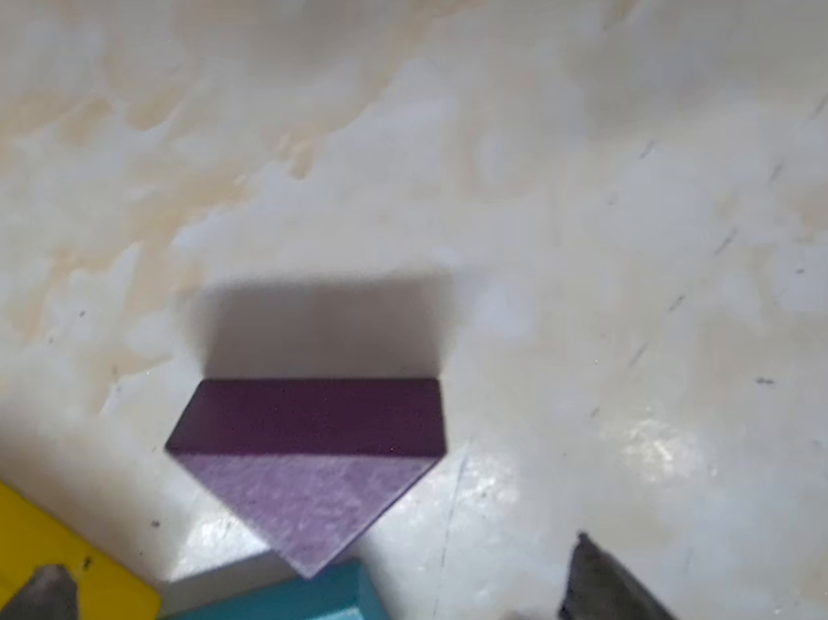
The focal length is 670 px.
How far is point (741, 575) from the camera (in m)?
0.16
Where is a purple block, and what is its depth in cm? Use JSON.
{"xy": [308, 455], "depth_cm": 13.6}
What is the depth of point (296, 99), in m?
0.15
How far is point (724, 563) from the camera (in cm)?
16.3
